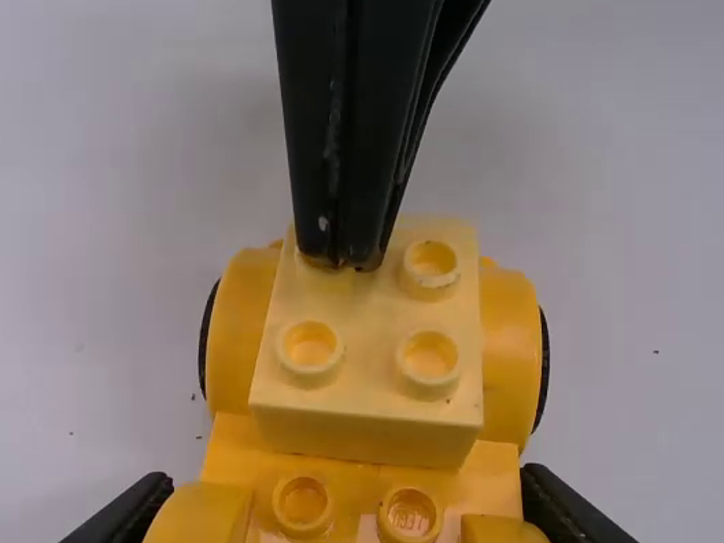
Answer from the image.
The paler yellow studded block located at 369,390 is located 3.3 cm from the end effector's fingertips.
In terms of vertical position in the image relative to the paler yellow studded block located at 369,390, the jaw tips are further down.
